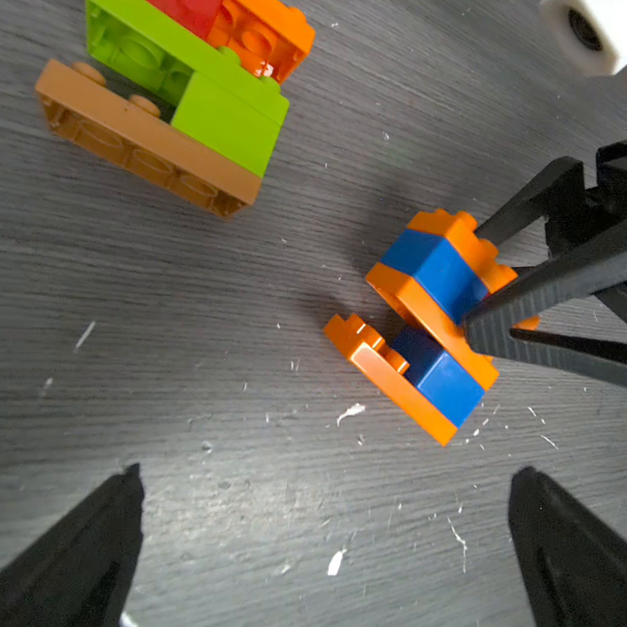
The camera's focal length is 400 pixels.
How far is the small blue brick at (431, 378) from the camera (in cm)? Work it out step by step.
Actual span ≈ 1.8 cm
Opposite edges: (419, 391), (452, 357)
Span in the image = √((452 - 419)² + (391 - 357)²) = 47 px
Distance = focal length · actual span / span in the image = 400 · 1.8 / 47 = 15.3 cm
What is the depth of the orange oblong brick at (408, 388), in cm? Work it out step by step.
Actual span ≈ 6.8 cm
Opposite edges: (332, 317), (455, 432)
Span in the image = √((455 - 332)² + (432 - 317)²) = 168 px
Distance = focal length · actual span / span in the image = 400 · 6.8 / 168 = 16.2 cm
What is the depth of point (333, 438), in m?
0.18
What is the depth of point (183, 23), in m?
0.12
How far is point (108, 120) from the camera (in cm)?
11.1
